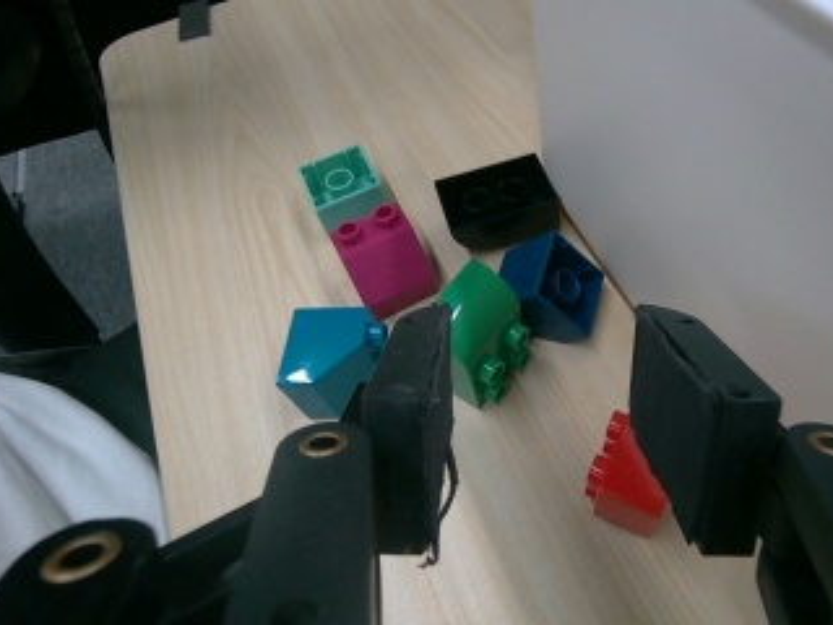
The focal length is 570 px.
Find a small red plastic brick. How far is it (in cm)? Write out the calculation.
Position in the image: (391, 274)
Edges: (351, 277), (421, 242)
Size in pixels = √((421 - 351)² + (277 - 242)²) = 78 px
True size ≈ 3.1 cm
Distance = focal length × true size / size in pixels = 570 × 3.1 / 78 = 22.7 cm
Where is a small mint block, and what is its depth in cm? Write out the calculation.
Position in the image: (342, 180)
Edges: (313, 201), (374, 171)
Size in pixels = √((374 - 313)² + (201 - 171)²) = 68 px
True size ≈ 3.2 cm
Distance = focal length × true size / size in pixels = 570 × 3.2 / 68 = 26.8 cm
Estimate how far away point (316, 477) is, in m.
0.063
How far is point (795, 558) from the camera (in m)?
0.067
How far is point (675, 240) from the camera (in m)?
0.167
